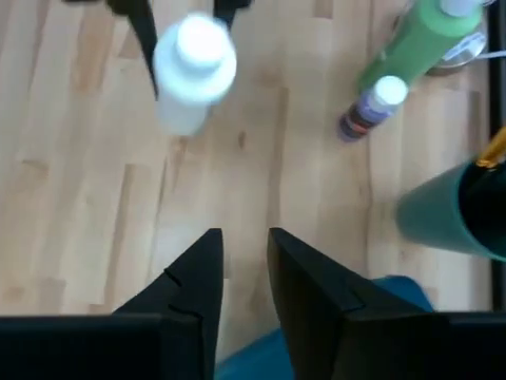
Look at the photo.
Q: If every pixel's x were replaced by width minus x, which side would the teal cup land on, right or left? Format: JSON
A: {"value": "left"}
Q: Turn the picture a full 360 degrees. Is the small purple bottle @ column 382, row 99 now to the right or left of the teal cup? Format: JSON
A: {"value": "left"}
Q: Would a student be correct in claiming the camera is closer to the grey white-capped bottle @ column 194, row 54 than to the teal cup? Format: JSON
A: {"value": "yes"}
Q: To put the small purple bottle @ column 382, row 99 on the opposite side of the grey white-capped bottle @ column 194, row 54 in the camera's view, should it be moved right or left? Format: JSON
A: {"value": "left"}
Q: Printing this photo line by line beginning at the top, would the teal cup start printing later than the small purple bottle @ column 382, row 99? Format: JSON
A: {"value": "yes"}
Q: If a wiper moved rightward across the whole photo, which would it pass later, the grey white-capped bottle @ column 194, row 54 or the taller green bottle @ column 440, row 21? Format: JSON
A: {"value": "the taller green bottle"}
